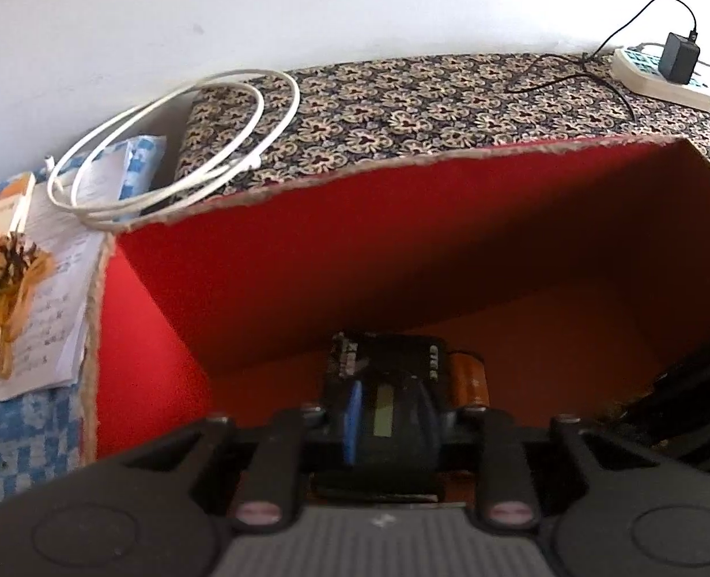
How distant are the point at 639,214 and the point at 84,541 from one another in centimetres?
28.8

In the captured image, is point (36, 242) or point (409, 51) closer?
point (36, 242)

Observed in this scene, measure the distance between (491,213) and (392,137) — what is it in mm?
220

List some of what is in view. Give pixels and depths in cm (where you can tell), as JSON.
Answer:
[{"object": "small screen", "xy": [387, 396], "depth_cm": 21.0}, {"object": "white cable coil", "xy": [172, 143]}, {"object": "red-lined box", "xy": [270, 252], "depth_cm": 17.6}, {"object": "box lid", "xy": [412, 212], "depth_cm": 17.8}, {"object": "charger", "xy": [668, 68], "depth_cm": 40.1}]

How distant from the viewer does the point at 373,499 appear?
7.23 inches

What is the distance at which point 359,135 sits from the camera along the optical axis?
38.6 cm

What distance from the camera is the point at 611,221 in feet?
0.716

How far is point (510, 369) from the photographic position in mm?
237

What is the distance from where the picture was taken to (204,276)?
0.176 m

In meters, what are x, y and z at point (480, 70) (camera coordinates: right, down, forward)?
(0.151, -0.271, 0.466)

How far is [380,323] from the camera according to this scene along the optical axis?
0.242 meters

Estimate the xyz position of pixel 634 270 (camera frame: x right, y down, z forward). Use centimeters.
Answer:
(18.8, -1.2, 24.5)

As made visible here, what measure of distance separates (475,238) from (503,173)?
40mm

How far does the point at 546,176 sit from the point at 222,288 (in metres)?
0.156

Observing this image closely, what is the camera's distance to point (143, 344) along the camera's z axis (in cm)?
15.5

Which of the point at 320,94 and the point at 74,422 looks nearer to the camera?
the point at 74,422

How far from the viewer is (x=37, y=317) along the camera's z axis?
0.284 metres

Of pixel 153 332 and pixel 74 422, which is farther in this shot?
pixel 74 422
